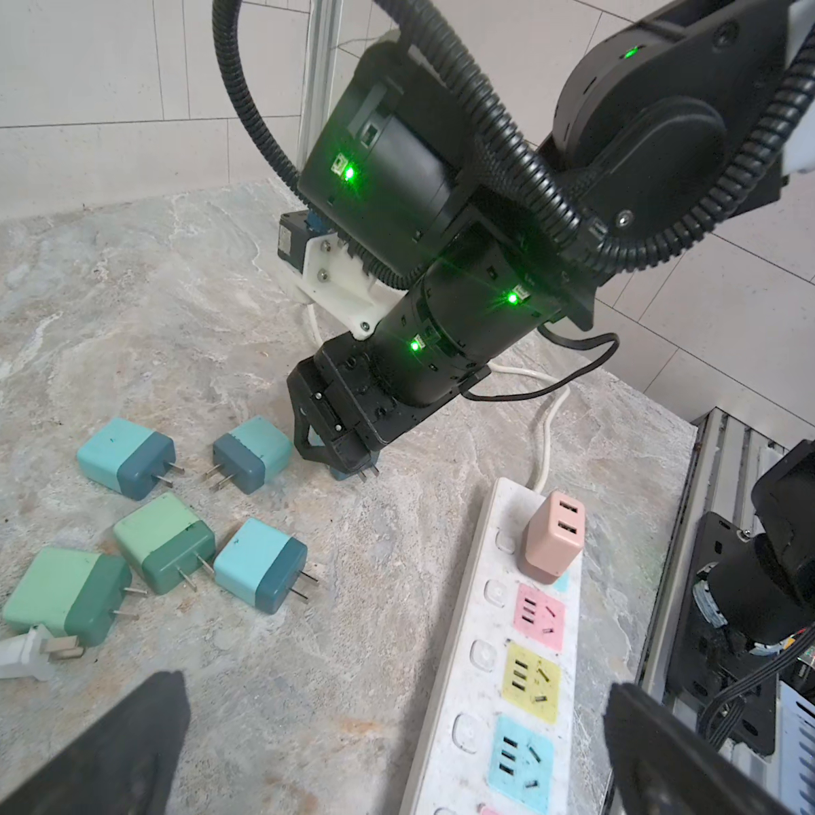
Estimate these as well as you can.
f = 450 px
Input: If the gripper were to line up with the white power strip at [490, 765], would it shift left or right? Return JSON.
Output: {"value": "right"}
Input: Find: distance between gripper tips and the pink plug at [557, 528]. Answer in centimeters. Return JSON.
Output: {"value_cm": 22.8}
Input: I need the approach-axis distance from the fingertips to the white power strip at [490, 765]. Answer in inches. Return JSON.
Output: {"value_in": 3.1}
